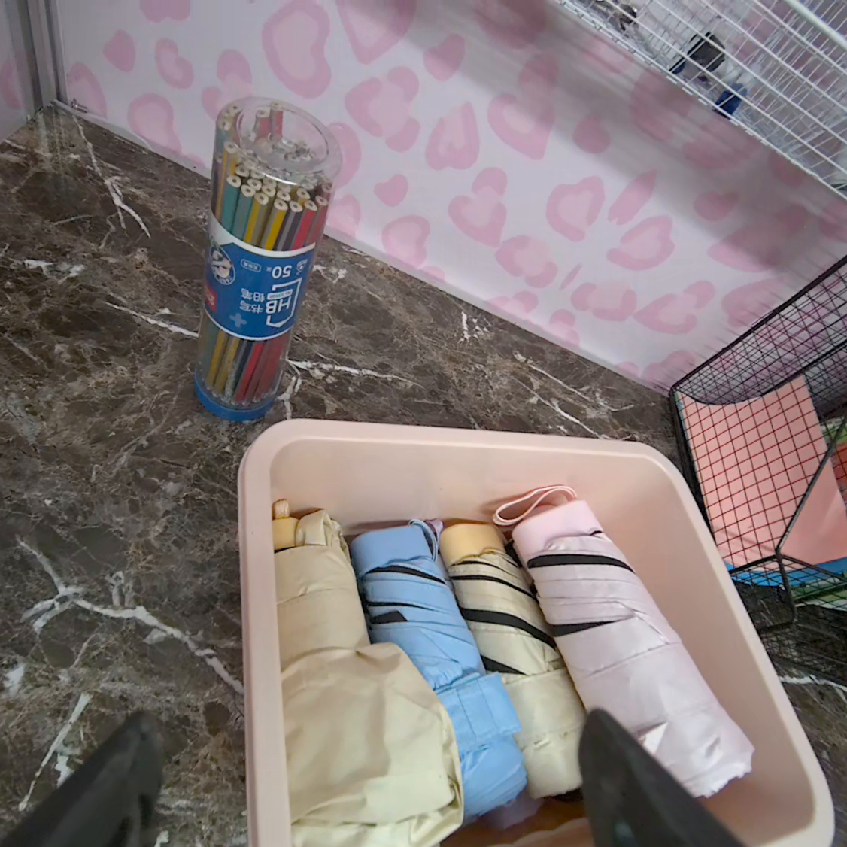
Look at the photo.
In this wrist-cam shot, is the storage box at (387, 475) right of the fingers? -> yes
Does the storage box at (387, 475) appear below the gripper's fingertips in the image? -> no
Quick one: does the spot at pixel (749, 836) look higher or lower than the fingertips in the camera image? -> lower
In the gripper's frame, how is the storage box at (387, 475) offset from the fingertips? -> right: 11 mm, down: 58 mm and forward: 196 mm
